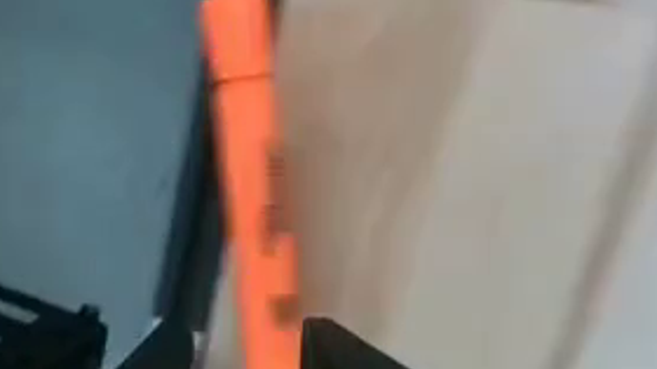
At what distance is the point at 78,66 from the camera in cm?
116.0

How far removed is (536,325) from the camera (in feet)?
0.736

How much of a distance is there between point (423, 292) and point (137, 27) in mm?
990

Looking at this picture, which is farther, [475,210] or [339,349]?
[475,210]

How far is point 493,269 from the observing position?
0.224m

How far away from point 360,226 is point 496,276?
0.130 feet

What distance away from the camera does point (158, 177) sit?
1.160 meters

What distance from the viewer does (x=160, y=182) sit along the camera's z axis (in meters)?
1.161

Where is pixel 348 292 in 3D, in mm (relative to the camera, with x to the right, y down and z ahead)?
(5, 33, 234)

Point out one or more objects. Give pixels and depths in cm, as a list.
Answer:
- orange marker (252, 210): 21.9 cm

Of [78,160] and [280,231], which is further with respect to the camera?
[78,160]

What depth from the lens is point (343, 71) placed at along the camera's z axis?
224mm

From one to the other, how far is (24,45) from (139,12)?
0.212m

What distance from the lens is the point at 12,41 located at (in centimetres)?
117.3

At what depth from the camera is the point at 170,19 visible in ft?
3.668

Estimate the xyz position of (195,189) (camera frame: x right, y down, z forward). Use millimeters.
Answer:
(-42, 1, 239)

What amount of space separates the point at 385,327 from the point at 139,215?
99.4 centimetres

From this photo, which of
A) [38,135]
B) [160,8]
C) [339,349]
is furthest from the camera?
[38,135]
